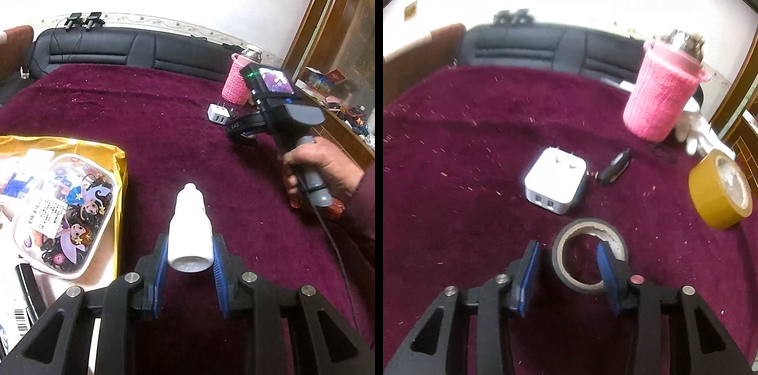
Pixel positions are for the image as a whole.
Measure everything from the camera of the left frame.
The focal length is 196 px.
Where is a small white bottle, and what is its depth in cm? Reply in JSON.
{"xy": [189, 223], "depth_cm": 11.1}
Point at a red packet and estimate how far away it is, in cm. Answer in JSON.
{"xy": [336, 209], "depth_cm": 28.4}
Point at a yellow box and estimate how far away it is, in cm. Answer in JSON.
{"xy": [120, 178], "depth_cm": 16.6}
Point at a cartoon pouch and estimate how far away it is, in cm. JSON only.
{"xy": [70, 217], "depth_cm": 12.5}
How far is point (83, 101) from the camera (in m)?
0.320
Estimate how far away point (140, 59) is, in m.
1.124
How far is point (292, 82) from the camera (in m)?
0.237
